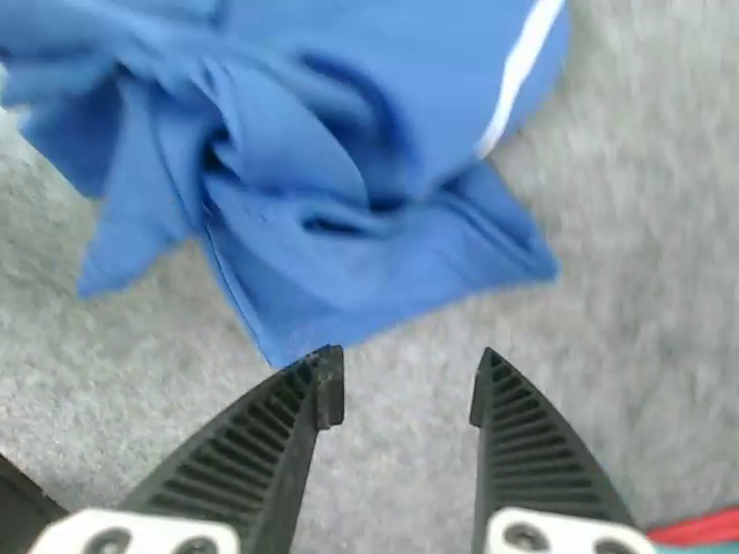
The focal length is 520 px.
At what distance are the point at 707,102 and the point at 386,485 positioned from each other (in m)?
0.22

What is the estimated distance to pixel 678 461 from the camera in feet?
0.87

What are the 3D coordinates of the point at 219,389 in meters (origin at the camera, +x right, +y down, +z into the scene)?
(-0.075, 0.052, 0.243)

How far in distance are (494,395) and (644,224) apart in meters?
0.15

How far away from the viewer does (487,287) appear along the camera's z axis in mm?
229

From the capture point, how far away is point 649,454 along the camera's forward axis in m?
0.26

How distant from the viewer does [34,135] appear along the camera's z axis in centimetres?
19.2

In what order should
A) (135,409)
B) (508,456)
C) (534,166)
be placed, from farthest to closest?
(135,409)
(534,166)
(508,456)

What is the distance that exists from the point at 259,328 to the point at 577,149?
0.15 meters

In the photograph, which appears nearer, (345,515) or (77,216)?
(77,216)

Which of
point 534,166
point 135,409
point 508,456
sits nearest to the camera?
point 508,456

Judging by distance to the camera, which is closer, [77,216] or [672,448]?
[77,216]

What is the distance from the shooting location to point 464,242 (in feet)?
0.72

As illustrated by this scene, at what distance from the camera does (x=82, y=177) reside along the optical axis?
0.20m

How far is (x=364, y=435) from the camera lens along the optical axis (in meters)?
0.25

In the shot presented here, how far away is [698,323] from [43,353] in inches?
11.73

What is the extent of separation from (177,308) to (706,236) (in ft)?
0.77

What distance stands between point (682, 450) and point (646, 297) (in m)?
0.09

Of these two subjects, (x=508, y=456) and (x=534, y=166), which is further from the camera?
(x=534, y=166)

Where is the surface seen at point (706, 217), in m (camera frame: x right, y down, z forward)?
(0.140, -0.026, 0.224)

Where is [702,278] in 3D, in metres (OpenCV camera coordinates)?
(0.144, 0.000, 0.234)

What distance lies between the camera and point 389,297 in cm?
22.4

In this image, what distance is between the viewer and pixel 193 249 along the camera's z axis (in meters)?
0.22
